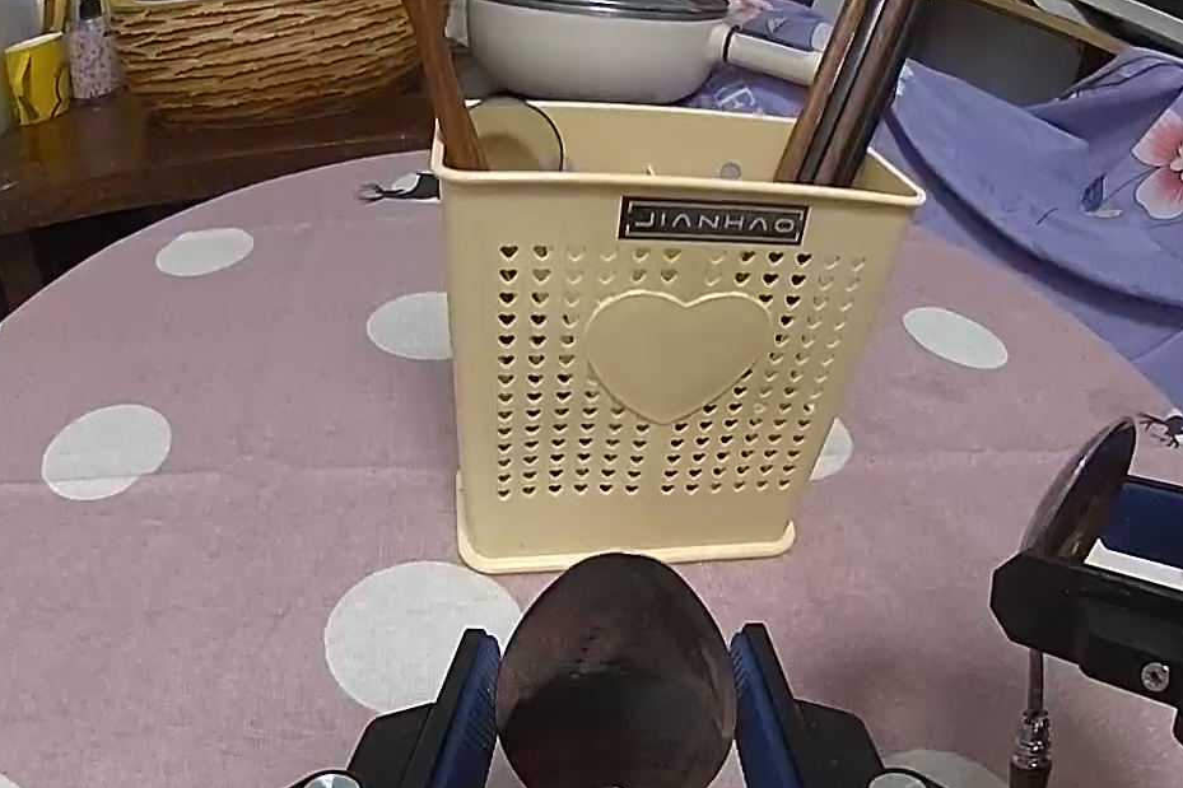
Q1. If only the right half of the picture were kept, would the part of the pink dotted cloth seen at x=135, y=648 be cropped out?
a: no b: yes
A1. b

Q2. Is there more horizontal room between the pink dotted cloth seen at x=135, y=648 and the left edge of the photo than between it and the right edge?
a: yes b: no
A2. b

